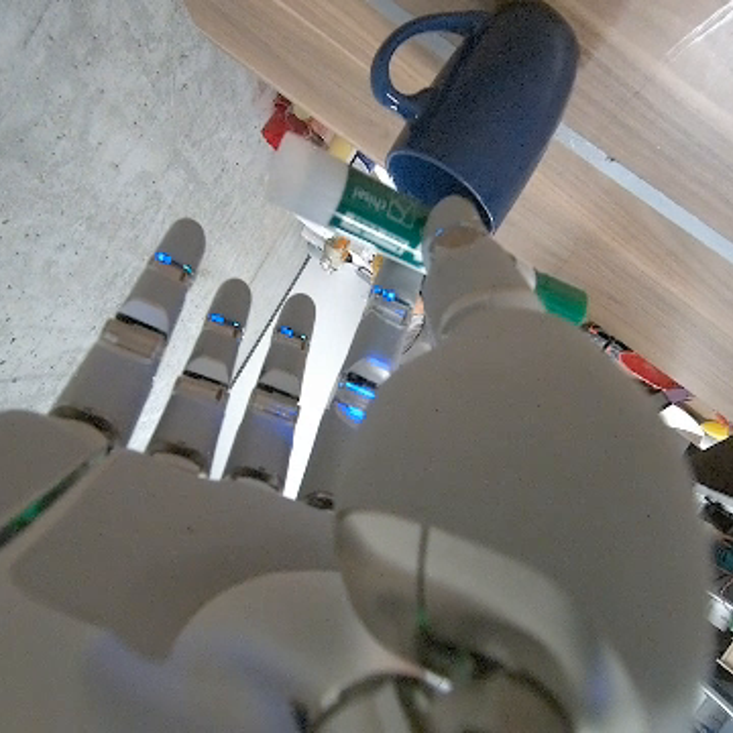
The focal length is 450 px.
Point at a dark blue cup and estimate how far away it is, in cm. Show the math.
Pixel: (467, 153)
Opposite edges: (373, 62), (554, 130)
Size in pixels = √((554 - 373)² + (130 - 62)²) = 193 px
Real size ≈ 11.2 cm
Depth = focal length · real size / size in pixels = 450 · 11.2 / 193 = 26.1 cm
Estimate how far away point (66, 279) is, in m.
0.641
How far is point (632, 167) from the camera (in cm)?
31.7
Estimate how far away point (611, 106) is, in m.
0.283
